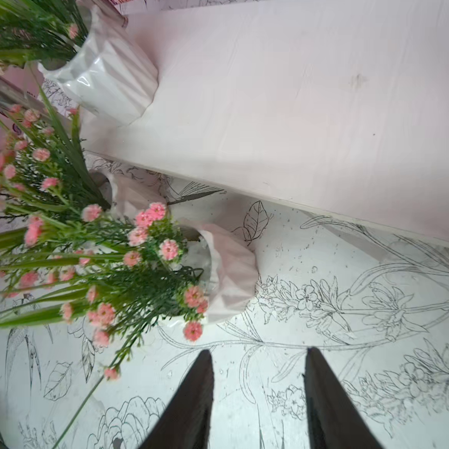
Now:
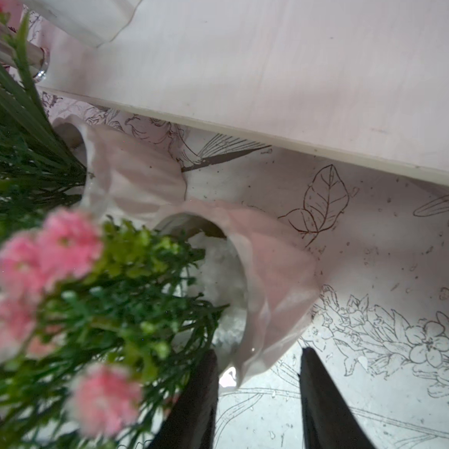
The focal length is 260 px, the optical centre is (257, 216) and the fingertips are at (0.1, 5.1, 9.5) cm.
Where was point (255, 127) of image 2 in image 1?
[211, 179]
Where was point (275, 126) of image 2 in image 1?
[221, 179]
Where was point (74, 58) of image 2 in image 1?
[101, 131]
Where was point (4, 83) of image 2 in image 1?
[69, 150]
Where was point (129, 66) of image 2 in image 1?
[139, 140]
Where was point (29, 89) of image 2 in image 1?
[79, 152]
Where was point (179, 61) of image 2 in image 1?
[171, 141]
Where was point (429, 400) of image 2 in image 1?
[307, 329]
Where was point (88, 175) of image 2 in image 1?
[112, 203]
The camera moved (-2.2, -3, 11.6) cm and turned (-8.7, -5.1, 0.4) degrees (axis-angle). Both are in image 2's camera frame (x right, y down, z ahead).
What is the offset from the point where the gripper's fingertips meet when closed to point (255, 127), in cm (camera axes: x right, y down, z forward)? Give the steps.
In image 1: (211, 179)
Lens distortion: small
With the camera's turn undone = (211, 179) rotated by (8.7, 5.1, -0.4) degrees = (233, 138)
Disparity in x = 233 - 255 = -22 px
Pixels from centre = 233 - 257 = -24 px
Depth = (focal length * move right - pixels from centre * move ahead) / disparity = (260 * (-2.2) - (-24) * 11.6) / (-22) = (-572 - (-278.4)) / (-22) = -293.6 / (-22) = 13.3 cm
Right of the camera ≈ -0.1 cm
Down from the camera ≈ -4.3 cm
From the fingertips = (right, down, depth) - fingertips = (-0.1, -4.3, 13.3) - (0.1, 5.1, 9.5) = (-0.2, -9.4, 3.8) cm
Would the fingertips close on that exact spot? no
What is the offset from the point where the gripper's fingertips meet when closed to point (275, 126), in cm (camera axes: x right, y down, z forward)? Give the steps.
In image 1: (221, 179)
Lens distortion: small
With the camera's turn undone = (221, 179) rotated by (8.7, 5.1, -0.4) degrees = (243, 138)
Disparity in x = 243 - 275 = -32 px
Pixels from centre = 243 - 257 = -14 px
Depth = (focal length * move right - pixels from centre * move ahead) / disparity = (260 * (-2.2) - (-14) * 11.6) / (-32) = (-572 - (-162.4)) / (-32) = -409.6 / (-32) = 12.8 cm
Right of the camera ≈ 0.9 cm
Down from the camera ≈ -4.1 cm
From the fingertips = (right, down, depth) - fingertips = (0.9, -4.1, 12.8) - (0.1, 5.1, 9.5) = (0.8, -9.2, 3.3) cm
Would the fingertips close on that exact spot? no
